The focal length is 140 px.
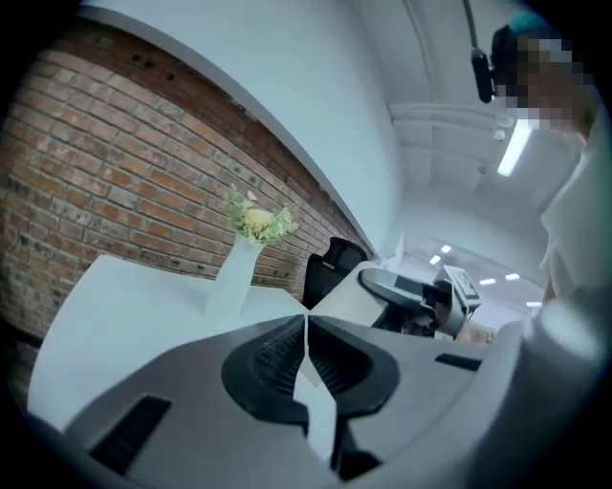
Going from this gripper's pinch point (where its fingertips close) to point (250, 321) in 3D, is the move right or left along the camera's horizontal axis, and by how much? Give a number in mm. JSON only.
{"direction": "left", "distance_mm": 177}

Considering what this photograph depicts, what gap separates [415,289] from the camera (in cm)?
14.0

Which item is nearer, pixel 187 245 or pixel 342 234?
pixel 187 245

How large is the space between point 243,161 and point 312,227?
0.63 metres

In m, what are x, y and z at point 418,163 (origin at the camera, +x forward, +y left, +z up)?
(1.944, -1.937, 1.396)

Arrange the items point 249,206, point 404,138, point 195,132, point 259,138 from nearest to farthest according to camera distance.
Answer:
point 249,206 → point 195,132 → point 259,138 → point 404,138

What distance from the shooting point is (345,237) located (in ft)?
4.86

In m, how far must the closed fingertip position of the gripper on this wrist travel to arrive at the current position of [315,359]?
0.04

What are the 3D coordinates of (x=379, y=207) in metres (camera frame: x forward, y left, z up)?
(1.610, -0.875, 0.440)

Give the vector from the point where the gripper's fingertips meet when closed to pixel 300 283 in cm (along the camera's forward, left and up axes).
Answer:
(104.5, 5.6, -26.7)

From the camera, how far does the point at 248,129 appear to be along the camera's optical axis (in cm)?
51.3

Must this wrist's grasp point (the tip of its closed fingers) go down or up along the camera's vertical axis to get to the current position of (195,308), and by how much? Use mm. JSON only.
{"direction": "down", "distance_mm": 119}

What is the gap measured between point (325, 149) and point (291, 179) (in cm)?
25.2

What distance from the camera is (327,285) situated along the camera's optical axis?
2.667ft

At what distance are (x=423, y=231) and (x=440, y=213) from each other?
50.7 cm

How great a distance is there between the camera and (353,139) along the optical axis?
2.798 ft

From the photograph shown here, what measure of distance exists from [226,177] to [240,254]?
0.41 m

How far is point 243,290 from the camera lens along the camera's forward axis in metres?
0.35

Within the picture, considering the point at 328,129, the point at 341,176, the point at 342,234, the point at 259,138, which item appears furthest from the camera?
the point at 342,234

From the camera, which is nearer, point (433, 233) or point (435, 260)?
point (433, 233)

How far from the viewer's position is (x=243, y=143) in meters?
0.53

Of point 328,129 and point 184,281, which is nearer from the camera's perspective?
point 184,281

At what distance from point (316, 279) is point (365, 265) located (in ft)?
2.41

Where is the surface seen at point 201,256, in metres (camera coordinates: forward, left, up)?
(0.551, 0.461, -0.054)

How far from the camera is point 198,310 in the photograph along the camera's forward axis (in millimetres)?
308

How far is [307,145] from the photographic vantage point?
24.14 inches

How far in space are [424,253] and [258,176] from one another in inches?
219.87
